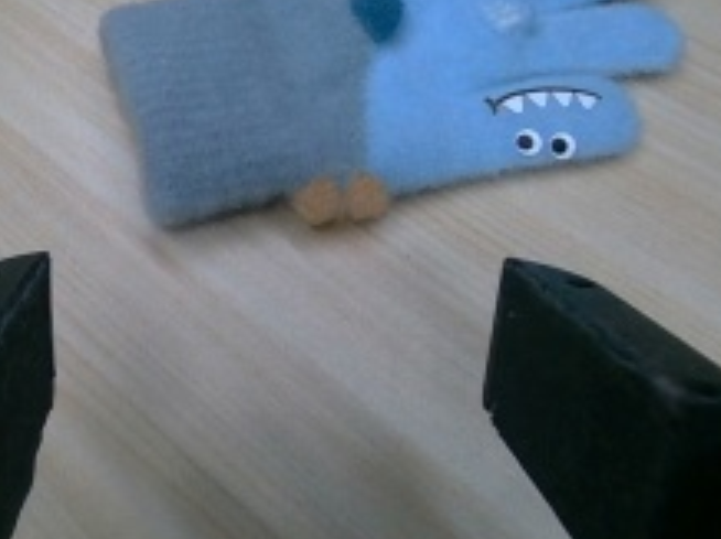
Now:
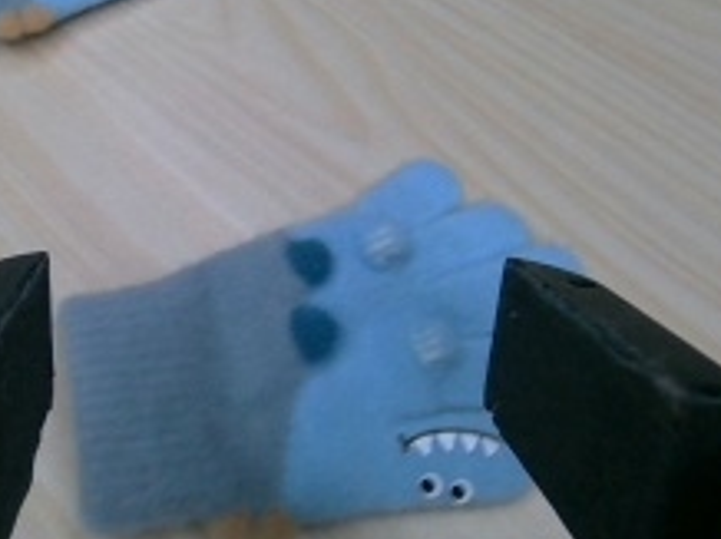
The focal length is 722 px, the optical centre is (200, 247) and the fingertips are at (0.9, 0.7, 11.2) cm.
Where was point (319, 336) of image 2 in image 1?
[384, 15]
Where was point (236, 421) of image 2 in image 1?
[306, 99]
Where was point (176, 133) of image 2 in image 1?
out of view
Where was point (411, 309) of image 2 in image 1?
out of view
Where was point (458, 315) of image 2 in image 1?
out of view
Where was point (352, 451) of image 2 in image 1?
[437, 114]
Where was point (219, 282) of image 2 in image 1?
out of view
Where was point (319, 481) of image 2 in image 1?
[406, 142]
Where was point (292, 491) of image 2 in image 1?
[379, 153]
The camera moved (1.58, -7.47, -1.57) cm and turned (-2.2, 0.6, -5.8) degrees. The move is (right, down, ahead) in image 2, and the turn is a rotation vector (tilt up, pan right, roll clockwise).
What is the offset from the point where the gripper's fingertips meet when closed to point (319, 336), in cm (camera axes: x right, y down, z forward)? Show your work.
Match in image 1: (384, 15)
Lens distortion: small
With the camera's turn undone = (384, 15) rotated by (2.2, -0.6, 5.8) degrees = (402, 4)
Parallax in y = 4 − 336 = -332 px
Pixels from centre = 4 − 247 = -243 px
Depth = (focal length × move down − pixels from centre × move ahead) ÷ parallax = (722 × (-7.47) − (-243) × (-1.57)) ÷ (-332) = (-5393.34 − 381.51) ÷ (-332) = -5774.85 ÷ (-332) = 17.4 cm
Right of the camera = (x − centre x) × depth ÷ focal length = (319 − 200) × 17.4 ÷ 722 = 2.9 cm
Down from the camera = (y − centre y) × depth ÷ focal length = (336 − 247) × 17.4 ÷ 722 = 2.1 cm
Offset = (right, down, depth) − fingertips = (2.9, 2.1, 17.4) − (0.9, 0.7, 11.2) = (2.0, 1.4, 6.2) cm
Would closing now pinch that exact spot? no
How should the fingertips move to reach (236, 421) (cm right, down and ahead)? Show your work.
Match in image 1: (306, 99)
Lens distortion: small
With the camera's turn undone = (306, 99) rotated by (2.2, -0.6, 5.8) degrees = (315, 81)
Parallax in y = 81 − 421 = -340 px
Pixels from centre = 81 − 247 = -166 px
Depth = (focal length × move down − pixels from centre × move ahead) ÷ parallax = (722 × (-7.47) − (-166) × (-1.57)) ÷ (-340) = (-5393.34 − 260.62) ÷ (-340) = -5653.96 ÷ (-340) = 16.6 cm
Right of the camera = (x − centre x) × depth ÷ focal length = (236 − 200) × 16.6 ÷ 722 = 0.8 cm
Down from the camera = (y − centre y) × depth ÷ focal length = (421 − 247) × 16.6 ÷ 722 = 4.0 cm
Offset = (right, down, depth) − fingertips = (0.8, 4.0, 16.6) − (0.9, 0.7, 11.2) = (-0.1, 3.3, 5.4) cm
Would closing now pinch that exact spot? no
